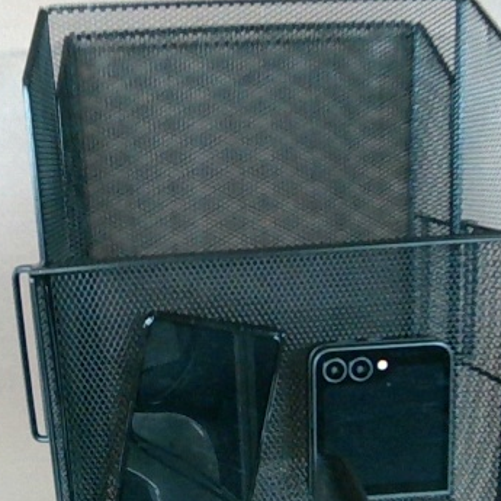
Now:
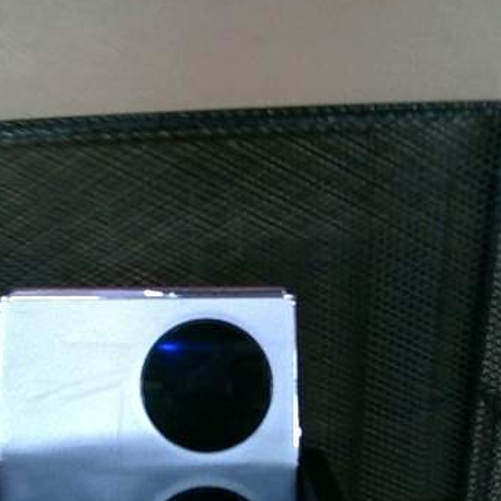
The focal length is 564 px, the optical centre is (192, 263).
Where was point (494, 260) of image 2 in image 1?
[415, 124]
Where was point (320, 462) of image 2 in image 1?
on the gripper
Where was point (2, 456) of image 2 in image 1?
on the gripper
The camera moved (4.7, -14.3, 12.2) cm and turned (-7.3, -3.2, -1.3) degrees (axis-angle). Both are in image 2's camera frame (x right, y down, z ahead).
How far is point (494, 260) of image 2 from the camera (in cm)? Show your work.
In image 1: (415, 124)
Lens distortion: small
Corrected for the turn = (415, 124) rotated by (7.3, 3.2, 1.3) degrees = (467, 46)
Shift in y = 46 − 260 = -214 px
Pixels from centre = 46 − 263 = -217 px
Depth = (focal length × move down − pixels from centre × move ahead) / shift = (564 × (-14.3) − (-217) × 12.2) / (-214) = (-8065.2 − (-2647.4)) / (-214) = -5417.8 / (-214) = 25.3 cm
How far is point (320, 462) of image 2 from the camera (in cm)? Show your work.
In image 1: it moves with the camera, so can't triangulate
Estimated depth ≈ 13.9 cm
